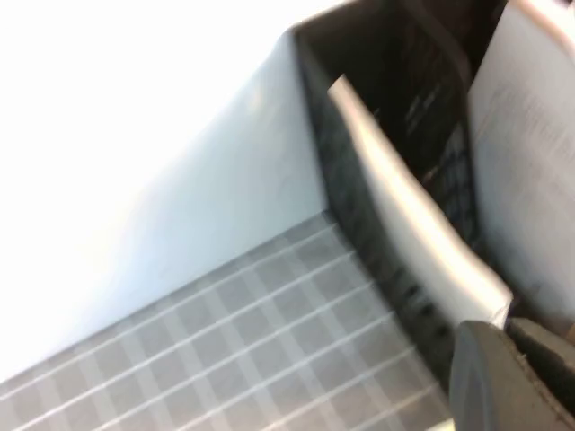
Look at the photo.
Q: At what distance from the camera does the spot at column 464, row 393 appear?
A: About 10.3 cm
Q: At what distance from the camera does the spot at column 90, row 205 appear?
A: About 47.3 cm
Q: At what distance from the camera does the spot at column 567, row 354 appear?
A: About 9.3 cm
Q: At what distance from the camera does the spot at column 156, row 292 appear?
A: About 62.3 cm
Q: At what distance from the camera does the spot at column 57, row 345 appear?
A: About 60.9 cm
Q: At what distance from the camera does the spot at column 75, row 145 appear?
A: About 41.5 cm
